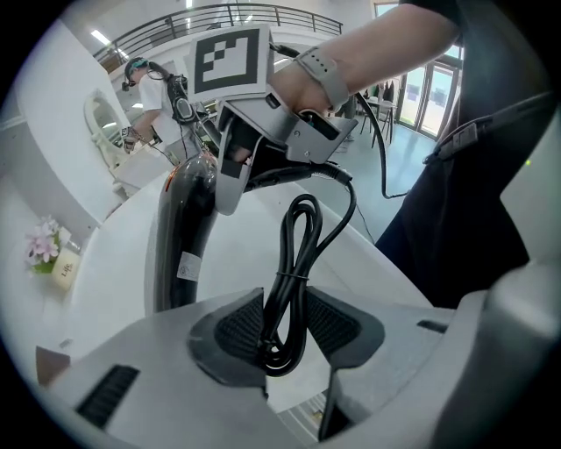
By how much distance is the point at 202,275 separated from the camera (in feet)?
0.804

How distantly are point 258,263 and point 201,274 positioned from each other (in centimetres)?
13.0

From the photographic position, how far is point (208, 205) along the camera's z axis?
144 mm

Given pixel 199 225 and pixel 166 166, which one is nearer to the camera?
pixel 199 225

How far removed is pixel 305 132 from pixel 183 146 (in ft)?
3.918

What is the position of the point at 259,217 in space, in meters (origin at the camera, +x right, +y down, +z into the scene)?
(-0.054, -0.013, 0.321)

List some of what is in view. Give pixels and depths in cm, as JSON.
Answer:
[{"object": "dryer", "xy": [188, 237], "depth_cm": 12.7}]

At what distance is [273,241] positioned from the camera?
0.275 m

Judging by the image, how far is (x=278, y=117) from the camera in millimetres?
83

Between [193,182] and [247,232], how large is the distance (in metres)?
0.180

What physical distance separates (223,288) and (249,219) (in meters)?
0.168

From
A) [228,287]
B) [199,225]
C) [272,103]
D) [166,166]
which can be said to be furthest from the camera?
[166,166]

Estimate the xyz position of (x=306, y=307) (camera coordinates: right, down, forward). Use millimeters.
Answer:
(22, 73, 103)

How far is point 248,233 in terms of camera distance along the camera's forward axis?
0.296 meters

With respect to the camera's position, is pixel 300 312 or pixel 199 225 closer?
pixel 300 312

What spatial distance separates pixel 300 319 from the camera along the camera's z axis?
0.100m

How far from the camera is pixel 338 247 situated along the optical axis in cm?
18.4

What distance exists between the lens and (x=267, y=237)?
0.284 metres
